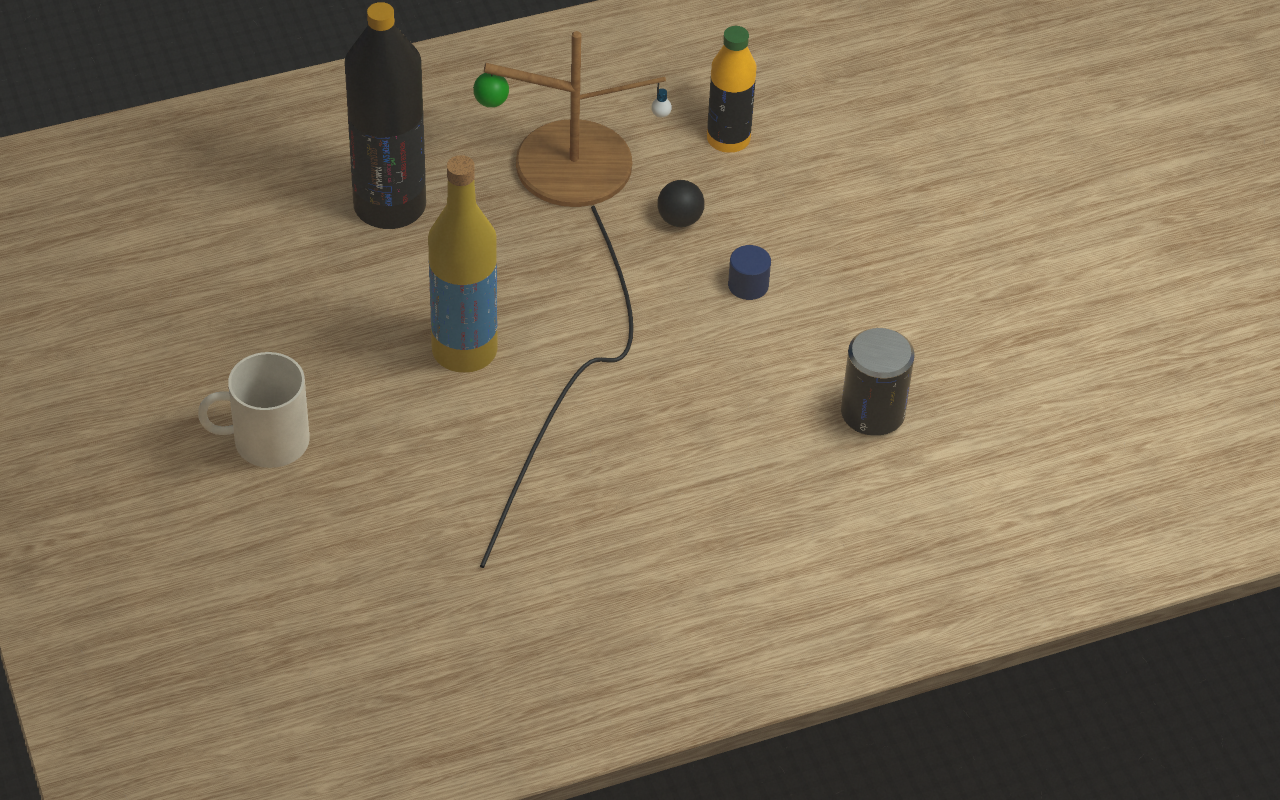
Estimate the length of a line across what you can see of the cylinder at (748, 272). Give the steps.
Actual span ≈ 6.3 cm
Edge pixels: (747, 299), (751, 245)
Apparent span = √((751 - 747)² + (299 - 245)²) = 54 px
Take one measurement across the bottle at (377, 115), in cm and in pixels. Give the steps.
Actual span ≈ 8.5 cm
Edge pixels: (348, 116), (422, 114)
Apparent span = √((422 - 348)² + (116 - 114)²) = 74 px
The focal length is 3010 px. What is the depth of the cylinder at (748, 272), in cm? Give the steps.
Depth = focal length · actual span / apparent span = 3010 · 6.3 / 54 = 351.2 cm
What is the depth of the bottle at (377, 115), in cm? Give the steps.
Depth = focal length · actual span / apparent span = 3010 · 8.5 / 74 = 345.7 cm
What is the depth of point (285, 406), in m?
3.285
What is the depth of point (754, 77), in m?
3.619
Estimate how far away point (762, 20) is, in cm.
384.9
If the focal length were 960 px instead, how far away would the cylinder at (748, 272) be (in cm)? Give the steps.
Depth = focal length · actual span / apparent span = 960 · 6.3 / 54 = 112.0 cm
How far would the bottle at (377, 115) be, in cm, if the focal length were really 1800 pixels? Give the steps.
Depth = focal length · actual span / apparent span = 1800 · 8.5 / 74 = 206.8 cm
